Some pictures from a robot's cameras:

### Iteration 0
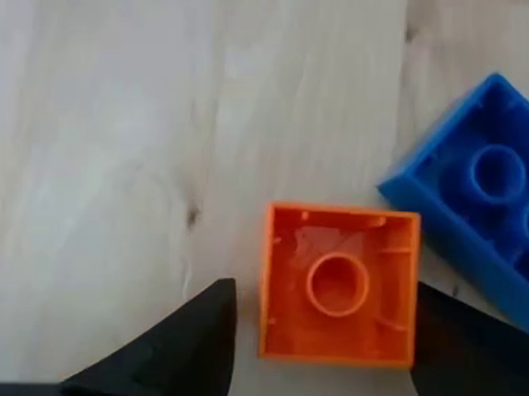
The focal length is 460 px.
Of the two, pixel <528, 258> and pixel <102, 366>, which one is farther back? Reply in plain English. Out of pixel <528, 258> and pixel <102, 366>, the one further from the camera is pixel <528, 258>.
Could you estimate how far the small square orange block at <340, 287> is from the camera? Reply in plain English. The small square orange block at <340, 287> lies at roughly 9.7 cm from the camera.
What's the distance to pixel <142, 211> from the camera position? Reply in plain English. Along the camera's viewing axis, pixel <142, 211> is 11.3 cm out.

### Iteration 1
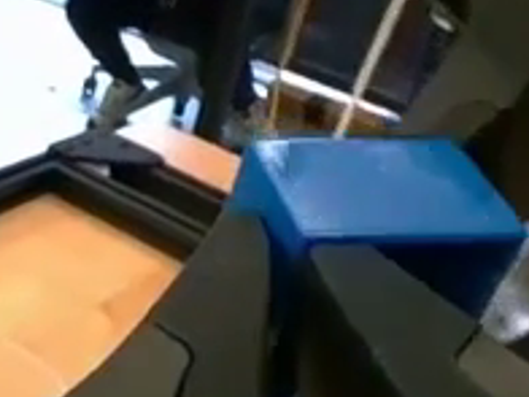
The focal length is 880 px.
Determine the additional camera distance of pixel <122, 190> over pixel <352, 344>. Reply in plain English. The distance from the camera to pixel <122, 190> minus the distance to pixel <352, 344> comes out to 50.8 cm.

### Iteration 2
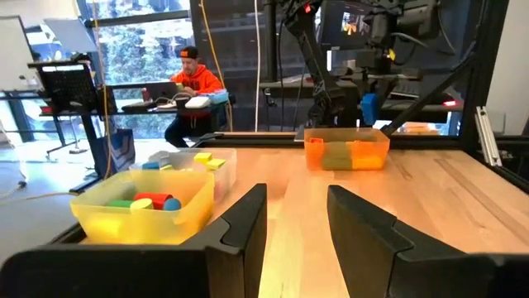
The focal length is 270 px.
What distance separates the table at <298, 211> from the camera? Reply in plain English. The camera is separated from the table at <298, 211> by 45.2 cm.
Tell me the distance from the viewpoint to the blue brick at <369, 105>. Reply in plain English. Relative to the camera, the blue brick at <369, 105> sits at a depth of 57.5 cm.
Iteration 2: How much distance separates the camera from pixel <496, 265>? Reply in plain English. Along the camera's viewing axis, pixel <496, 265> is 3.5 cm out.
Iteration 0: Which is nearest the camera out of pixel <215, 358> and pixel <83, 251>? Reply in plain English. When pixel <215, 358> and pixel <83, 251> are compared by distance to the camera, the closer is pixel <215, 358>.

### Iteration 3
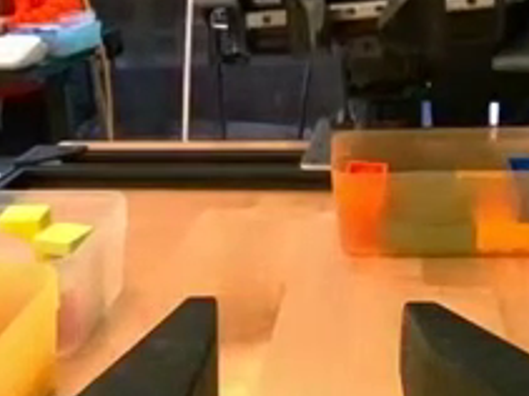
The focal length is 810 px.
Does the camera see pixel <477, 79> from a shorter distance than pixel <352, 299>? No.
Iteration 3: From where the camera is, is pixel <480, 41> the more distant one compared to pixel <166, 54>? No.

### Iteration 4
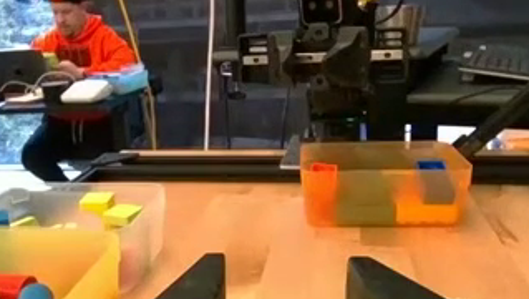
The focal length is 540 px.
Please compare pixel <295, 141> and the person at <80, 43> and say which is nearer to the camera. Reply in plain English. When pixel <295, 141> and the person at <80, 43> are compared by distance to the camera, the closer is pixel <295, 141>.
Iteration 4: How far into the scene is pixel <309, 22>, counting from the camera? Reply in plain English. Pixel <309, 22> lies at roughly 60.3 cm from the camera.
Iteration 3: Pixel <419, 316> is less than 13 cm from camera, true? Yes.
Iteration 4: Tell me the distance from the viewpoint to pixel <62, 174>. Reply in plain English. From where the picture was taken, pixel <62, 174> is about 287.0 cm away.
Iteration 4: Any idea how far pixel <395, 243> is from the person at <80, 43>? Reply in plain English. From pixel <395, 243> to the person at <80, 43> it is 268.1 cm.
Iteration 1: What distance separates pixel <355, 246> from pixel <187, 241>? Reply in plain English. Measured point to point, pixel <355, 246> and pixel <187, 241> are 45.9 cm apart.
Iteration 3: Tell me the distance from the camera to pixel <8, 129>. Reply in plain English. From the look of it, pixel <8, 129> is 269.2 cm from the camera.
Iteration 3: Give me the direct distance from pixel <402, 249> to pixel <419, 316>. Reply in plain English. The distance from pixel <402, 249> to pixel <419, 316> is 51.9 cm.
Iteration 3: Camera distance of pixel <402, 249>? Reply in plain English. The camera sees pixel <402, 249> at a depth of 61.4 cm.
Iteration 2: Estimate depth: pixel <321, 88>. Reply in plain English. From the lens, pixel <321, 88> is about 69.6 cm away.
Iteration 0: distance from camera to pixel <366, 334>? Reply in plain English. The z-distance from the camera to pixel <366, 334> is 9.5 cm.
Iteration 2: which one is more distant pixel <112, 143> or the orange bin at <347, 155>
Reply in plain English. Depth comparison of pixel <112, 143> and the orange bin at <347, 155>: the farther is pixel <112, 143>.
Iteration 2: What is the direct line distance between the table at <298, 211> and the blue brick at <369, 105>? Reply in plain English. The vector from the table at <298, 211> to the blue brick at <369, 105> has a length of 29.0 cm.
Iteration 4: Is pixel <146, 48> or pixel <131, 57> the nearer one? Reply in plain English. Looking at pixel <146, 48> and pixel <131, 57>, what sits nearer the lens is pixel <131, 57>.
